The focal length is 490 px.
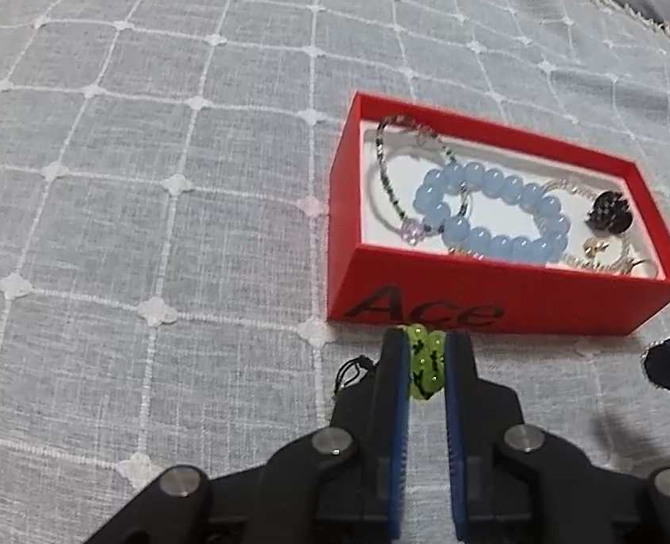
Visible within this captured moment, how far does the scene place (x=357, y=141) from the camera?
8.17 inches

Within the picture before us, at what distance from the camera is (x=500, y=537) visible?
0.223 feet

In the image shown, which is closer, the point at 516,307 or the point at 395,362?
the point at 395,362

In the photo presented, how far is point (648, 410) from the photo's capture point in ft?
0.726

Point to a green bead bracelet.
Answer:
(422, 371)

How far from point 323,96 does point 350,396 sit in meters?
0.247

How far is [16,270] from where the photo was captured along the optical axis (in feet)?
0.651

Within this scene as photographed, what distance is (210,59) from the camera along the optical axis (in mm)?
303

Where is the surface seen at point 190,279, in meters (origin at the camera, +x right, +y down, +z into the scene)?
(-0.066, 0.004, 0.218)

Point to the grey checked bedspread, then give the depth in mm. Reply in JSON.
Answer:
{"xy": [87, 136], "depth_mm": 249}

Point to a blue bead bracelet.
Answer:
[496,218]

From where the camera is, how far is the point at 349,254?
186mm

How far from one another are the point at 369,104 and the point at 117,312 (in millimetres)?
152

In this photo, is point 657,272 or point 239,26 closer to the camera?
point 657,272

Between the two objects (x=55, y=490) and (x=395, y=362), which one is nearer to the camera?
(x=395, y=362)

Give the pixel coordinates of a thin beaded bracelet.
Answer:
(393, 188)

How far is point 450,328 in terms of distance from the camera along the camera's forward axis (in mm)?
228

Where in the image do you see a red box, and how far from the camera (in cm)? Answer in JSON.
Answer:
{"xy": [492, 306], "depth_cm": 21.1}

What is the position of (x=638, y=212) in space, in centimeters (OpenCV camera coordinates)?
(17.6, -3.2, 24.6)

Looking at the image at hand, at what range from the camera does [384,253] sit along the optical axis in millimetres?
177

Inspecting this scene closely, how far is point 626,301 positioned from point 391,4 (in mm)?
337

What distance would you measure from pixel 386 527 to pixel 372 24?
0.387 m
